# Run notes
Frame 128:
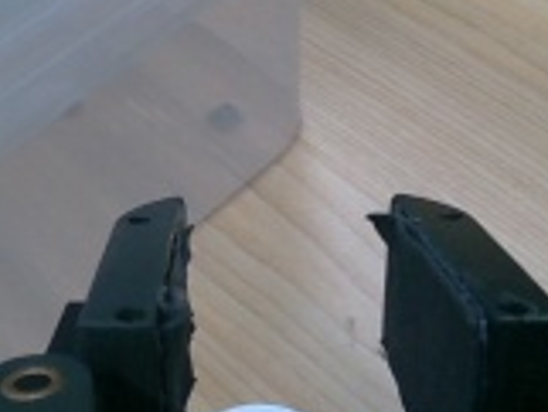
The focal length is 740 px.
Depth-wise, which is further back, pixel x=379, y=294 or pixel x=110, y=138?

Between pixel x=379, y=294 and pixel x=110, y=138, the one lying at greater depth is pixel x=379, y=294.

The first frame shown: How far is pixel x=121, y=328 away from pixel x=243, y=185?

The 3D distance between pixel x=121, y=328 and pixel x=243, y=185 comes to 18.3 cm.

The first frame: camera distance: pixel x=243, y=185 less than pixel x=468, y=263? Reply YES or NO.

NO.

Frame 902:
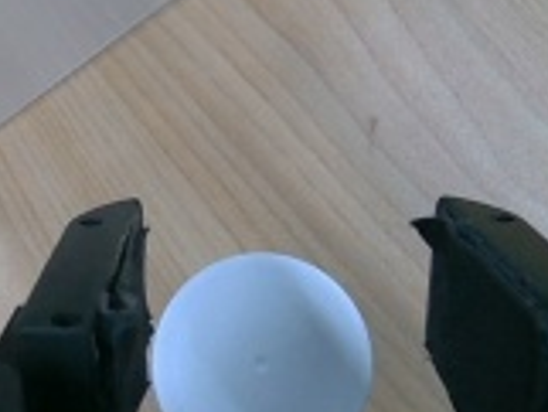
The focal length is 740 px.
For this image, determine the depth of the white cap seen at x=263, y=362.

The camera's distance to the white cap seen at x=263, y=362 comes out to 13.4 cm.

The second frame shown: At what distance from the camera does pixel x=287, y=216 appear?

Relative to the camera, pixel x=287, y=216 sits at a depth of 19.2 cm.

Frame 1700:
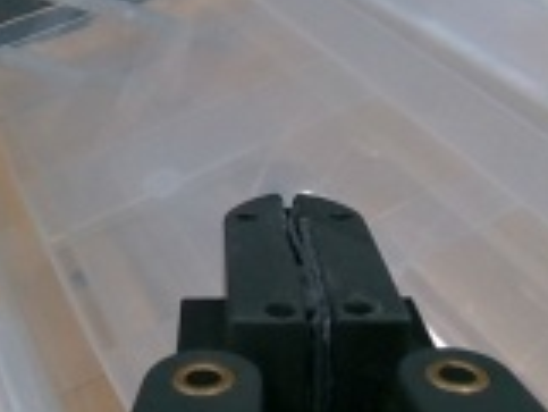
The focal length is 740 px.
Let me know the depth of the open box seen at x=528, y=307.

The camera sees the open box seen at x=528, y=307 at a depth of 24.7 cm.

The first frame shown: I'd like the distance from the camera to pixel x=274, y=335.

Pixel x=274, y=335 sits 22.5 cm from the camera.

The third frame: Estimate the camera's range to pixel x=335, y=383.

As far as I can tell, pixel x=335, y=383 is 8.0 cm from the camera.

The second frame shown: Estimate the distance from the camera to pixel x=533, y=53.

Pixel x=533, y=53 appears at a camera distance of 20.2 cm.

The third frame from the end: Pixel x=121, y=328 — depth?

The image puts pixel x=121, y=328 at a depth of 7.3 cm.

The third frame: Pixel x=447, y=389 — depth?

Pixel x=447, y=389 lies at roughly 7.0 cm from the camera.

